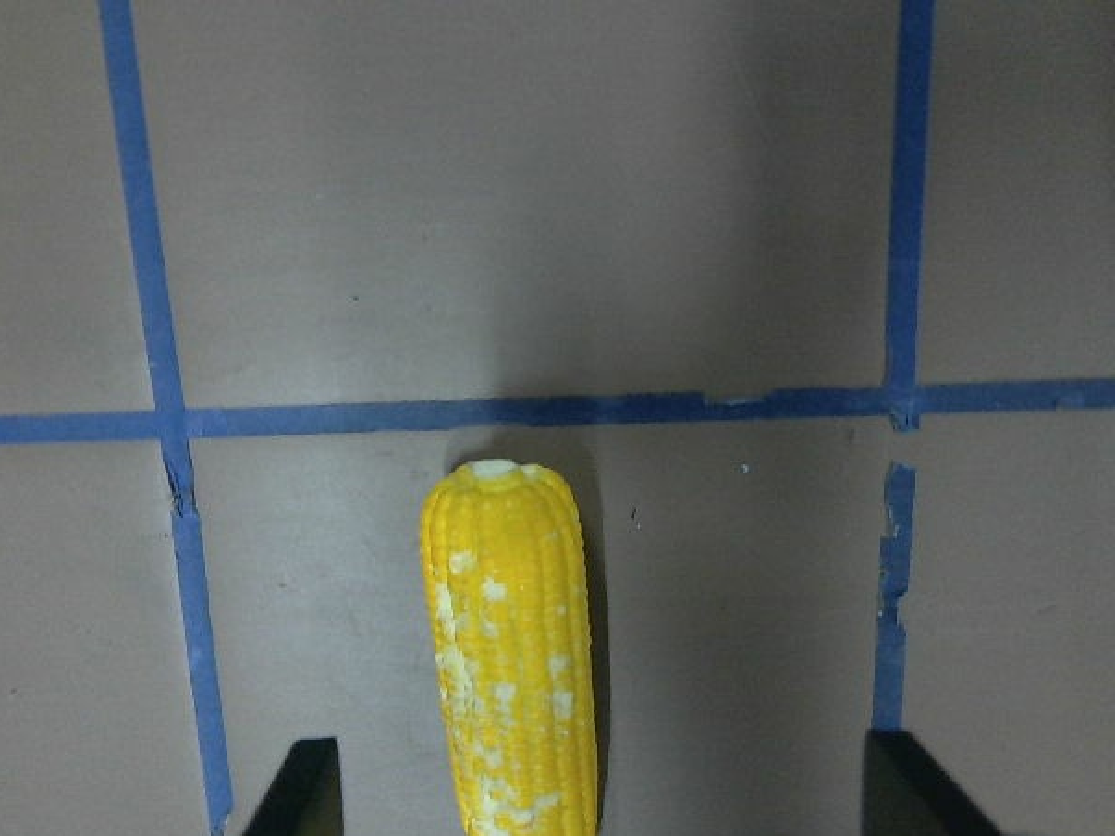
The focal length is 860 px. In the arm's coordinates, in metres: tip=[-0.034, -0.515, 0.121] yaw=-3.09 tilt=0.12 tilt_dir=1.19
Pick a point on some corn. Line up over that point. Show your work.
Corn: at (500, 528)
Going straight down, the gripper lands at: (585, 567)
Offset right in the picture ≈ -0.024 m
Offset up in the picture ≈ 0.015 m
Picture right, in the arm's axes = (cos(yaw), sin(yaw)) = (cos(-3.09), sin(-3.09)) = (-0.999, -0.052)
Picture up, in the arm's axes = (-sin(yaw), cos(yaw)) = (0.052, -0.999)
Move = offset right × picture right + offset up × picture up = -0.024 × (-0.999, -0.052) + 0.015 × (0.052, -0.999) = (0.025, -0.014) m
Target = tip + move = (-0.034, -0.515) + (0.025, -0.014) = (-0.009, -0.529) m
Distance to move = √(0.025² + (-0.014)²) = 0.029 m
Lined up before the move (within 0.02 m)? 0.029 ≥ 0.02, so no
